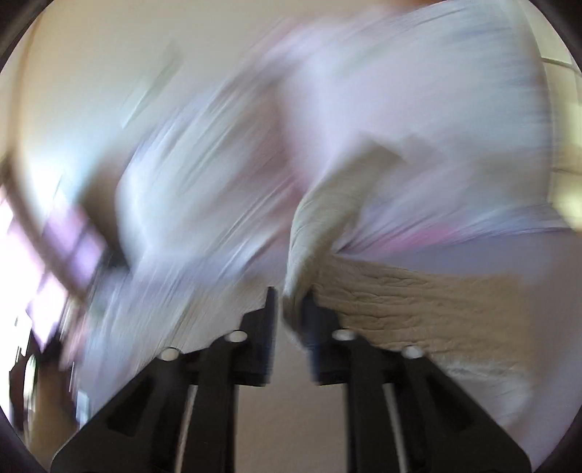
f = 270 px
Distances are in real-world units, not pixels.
The spot at pixel x=194, y=271 is how far from the spot at pixel x=483, y=370?
Answer:
~37.5cm
From the camera, how far is the spot at pixel x=211, y=388?
Answer:
I'd estimate 5.3cm.
Tell me the distance from the viewpoint to the spot at pixel x=194, y=271.
Answer:
I'd estimate 36.6cm.
For this photo, is the spot at pixel x=477, y=344 or the spot at pixel x=184, y=254 closer to the camera?
Answer:
Looks like the spot at pixel x=477, y=344.
How much is the distance from the spot at pixel x=477, y=344 to the spot at pixel x=319, y=318?
Answer:
approx 12.8cm
